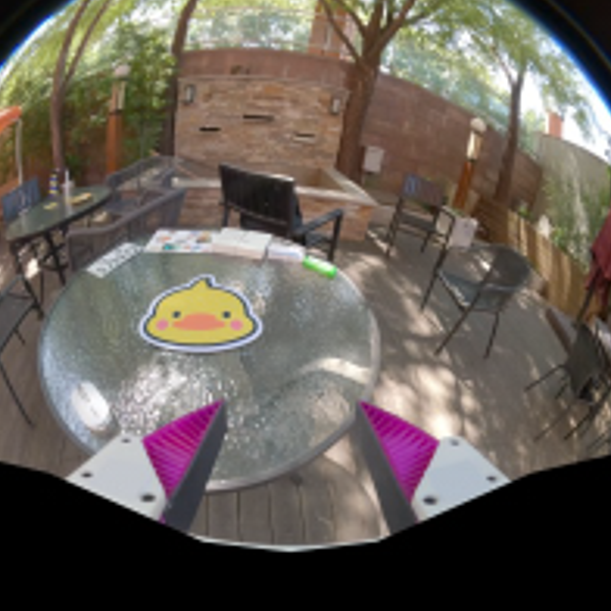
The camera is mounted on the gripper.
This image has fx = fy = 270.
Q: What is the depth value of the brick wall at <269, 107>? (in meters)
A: 3.253
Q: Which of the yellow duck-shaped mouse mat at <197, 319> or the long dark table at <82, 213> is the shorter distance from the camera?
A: yellow duck-shaped mouse mat
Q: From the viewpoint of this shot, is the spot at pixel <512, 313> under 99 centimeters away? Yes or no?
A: no
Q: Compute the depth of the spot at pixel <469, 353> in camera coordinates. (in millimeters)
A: 1719
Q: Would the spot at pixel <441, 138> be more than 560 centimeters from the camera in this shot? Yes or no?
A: no
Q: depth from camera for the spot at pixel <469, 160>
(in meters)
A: 3.109
